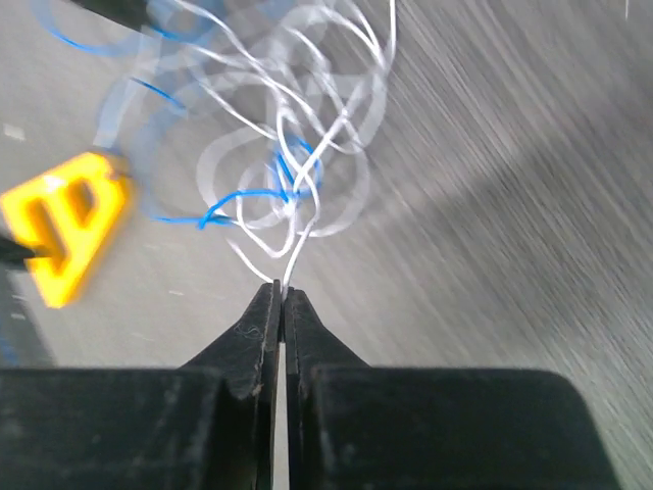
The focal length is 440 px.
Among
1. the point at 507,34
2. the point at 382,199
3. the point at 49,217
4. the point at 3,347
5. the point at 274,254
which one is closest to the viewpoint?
the point at 507,34

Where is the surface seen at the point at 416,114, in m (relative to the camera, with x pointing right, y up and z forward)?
(0.039, 0.058, 0.199)

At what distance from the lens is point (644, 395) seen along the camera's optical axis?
184 mm

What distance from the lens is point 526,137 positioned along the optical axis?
18.3 cm

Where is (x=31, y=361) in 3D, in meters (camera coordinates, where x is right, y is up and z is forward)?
(-0.268, -0.106, 0.377)

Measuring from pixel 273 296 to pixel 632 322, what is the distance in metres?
0.14

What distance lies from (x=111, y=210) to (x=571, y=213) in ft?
0.84

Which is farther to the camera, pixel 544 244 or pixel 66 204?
pixel 66 204

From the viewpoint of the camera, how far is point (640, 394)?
0.18 meters

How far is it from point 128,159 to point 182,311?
0.11m

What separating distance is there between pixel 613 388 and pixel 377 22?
0.18m

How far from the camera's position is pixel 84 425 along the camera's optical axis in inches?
1.20

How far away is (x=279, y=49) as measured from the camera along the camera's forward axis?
22.0 centimetres

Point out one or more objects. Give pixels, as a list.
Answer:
- white cable (290, 267)

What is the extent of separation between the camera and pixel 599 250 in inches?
7.11

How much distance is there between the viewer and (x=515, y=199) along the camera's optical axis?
7.45 inches

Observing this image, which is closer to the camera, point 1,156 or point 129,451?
point 129,451

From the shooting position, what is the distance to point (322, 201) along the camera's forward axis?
0.23 metres
